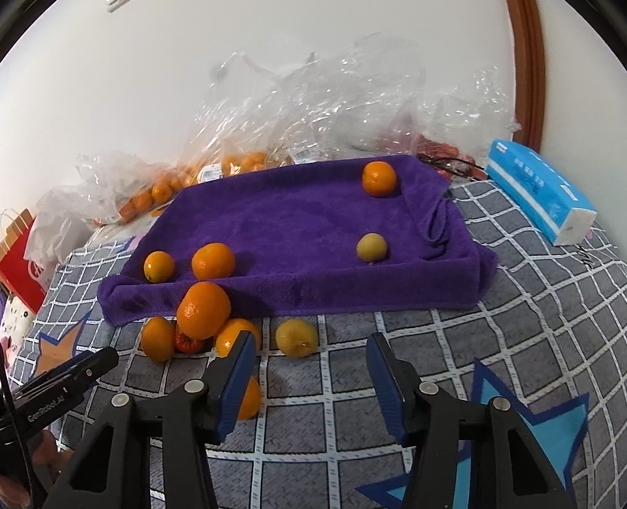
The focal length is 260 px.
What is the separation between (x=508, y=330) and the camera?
14.3 centimetres

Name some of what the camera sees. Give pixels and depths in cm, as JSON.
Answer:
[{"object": "purple towel", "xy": [305, 220], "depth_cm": 28.0}]

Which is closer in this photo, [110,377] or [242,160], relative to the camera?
[110,377]

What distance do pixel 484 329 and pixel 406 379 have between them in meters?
0.118

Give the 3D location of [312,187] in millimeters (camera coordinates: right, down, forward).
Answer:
(-1, -88, 331)

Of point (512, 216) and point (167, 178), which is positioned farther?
point (167, 178)

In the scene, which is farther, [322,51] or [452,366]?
[322,51]

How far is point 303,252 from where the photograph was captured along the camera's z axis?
0.791ft

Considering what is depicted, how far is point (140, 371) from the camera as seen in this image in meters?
0.162

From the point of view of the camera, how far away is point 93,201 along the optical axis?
0.943 ft

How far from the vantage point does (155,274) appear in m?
0.223

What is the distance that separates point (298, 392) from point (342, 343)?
1.81 inches

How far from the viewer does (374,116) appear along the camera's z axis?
0.978 feet

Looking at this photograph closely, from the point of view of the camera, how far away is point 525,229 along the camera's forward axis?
206mm

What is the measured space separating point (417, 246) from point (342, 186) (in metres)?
0.141

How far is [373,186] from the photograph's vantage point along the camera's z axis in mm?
286

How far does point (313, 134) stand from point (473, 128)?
0.274 metres

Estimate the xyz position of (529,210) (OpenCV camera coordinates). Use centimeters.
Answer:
(25.3, -5.7, 22.2)
